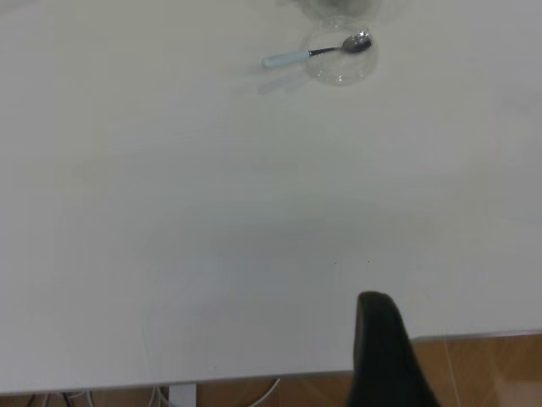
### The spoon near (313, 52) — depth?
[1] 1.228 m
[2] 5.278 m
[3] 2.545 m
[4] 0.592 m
4

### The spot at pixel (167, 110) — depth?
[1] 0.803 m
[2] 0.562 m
2

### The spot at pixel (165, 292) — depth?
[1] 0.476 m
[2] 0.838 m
1

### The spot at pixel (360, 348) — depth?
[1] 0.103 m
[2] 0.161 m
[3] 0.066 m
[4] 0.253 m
1

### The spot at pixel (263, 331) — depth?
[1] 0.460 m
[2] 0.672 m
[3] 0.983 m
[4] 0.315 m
1

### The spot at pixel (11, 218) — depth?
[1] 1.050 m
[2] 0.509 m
2

